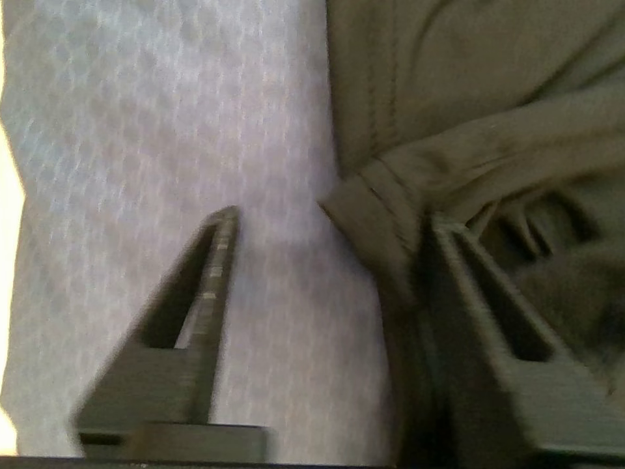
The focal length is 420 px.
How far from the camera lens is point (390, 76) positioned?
12.2 cm

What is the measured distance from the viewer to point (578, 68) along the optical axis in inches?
4.51

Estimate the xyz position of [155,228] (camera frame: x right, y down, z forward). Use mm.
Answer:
(-49, -2, 130)

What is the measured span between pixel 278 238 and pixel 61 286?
74mm

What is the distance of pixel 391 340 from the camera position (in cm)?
13.4

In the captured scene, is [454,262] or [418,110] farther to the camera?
[418,110]

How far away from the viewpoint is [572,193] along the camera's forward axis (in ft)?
0.411

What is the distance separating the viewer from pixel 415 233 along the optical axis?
0.298 feet

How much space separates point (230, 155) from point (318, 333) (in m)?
0.062

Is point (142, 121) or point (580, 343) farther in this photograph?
point (142, 121)

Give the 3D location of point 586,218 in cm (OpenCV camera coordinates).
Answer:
(7.9, -0.5, 12.6)

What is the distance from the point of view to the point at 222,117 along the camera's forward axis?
0.129 m

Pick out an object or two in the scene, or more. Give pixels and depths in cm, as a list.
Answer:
- blue sheet (169, 130): 13.0 cm
- garment (527, 130): 8.6 cm

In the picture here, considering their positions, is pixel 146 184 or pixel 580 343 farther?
pixel 146 184

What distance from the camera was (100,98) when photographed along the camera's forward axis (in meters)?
0.134

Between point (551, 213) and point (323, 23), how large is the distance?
0.089 m

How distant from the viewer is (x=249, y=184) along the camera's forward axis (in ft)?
0.421

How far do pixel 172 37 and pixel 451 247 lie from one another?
10.6 cm
